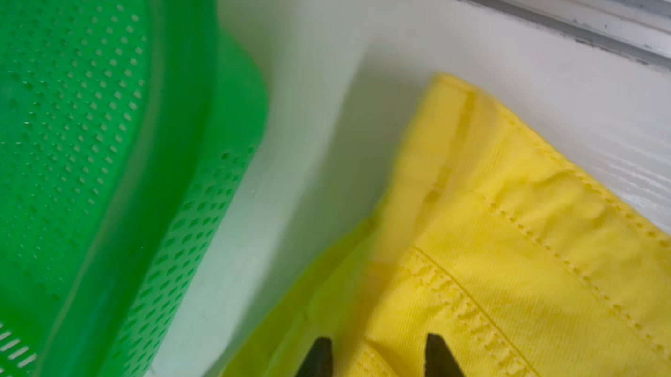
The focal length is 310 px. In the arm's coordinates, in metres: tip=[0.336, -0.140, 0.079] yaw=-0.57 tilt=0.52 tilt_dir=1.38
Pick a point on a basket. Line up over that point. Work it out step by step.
Basket: at (91, 99)
Going straight down, the gripper lands at: (395, 291)
Error right in the picture ≈ -0.177 m
Error up in the picture ≈ 0.093 m
Picture right, in the arm's axes = (cos(yaw), sin(yaw)) = (cos(-0.57), sin(-0.57)) = (0.842, -0.540)
Picture up, in the arm's axes = (-sin(yaw), cos(yaw)) = (0.540, 0.842)
Move = error right × picture right + error up × picture up = -0.177 × (0.842, -0.540) + 0.093 × (0.540, 0.842) = (-0.099, 0.174) m
New position = tip + move = (0.336, -0.140) + (-0.099, 0.174) = (0.237, 0.034) m
Length of the move = √((-0.099)² + 0.174²) = 0.200 m
Lined up before the move (within 0.02 m)? 0.200 ≥ 0.02, so no
